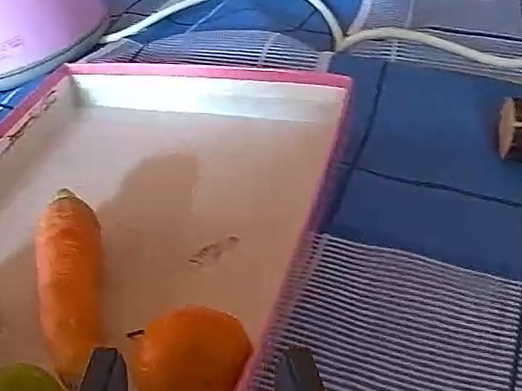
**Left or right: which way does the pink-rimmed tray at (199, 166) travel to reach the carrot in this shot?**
left

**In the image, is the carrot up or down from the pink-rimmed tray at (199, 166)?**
down

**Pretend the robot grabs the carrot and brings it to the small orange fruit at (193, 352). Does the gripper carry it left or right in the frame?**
right

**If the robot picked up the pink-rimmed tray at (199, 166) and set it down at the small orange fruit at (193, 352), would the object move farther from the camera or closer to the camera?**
closer

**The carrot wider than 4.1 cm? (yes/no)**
No

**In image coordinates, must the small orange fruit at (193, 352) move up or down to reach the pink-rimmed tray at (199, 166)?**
up

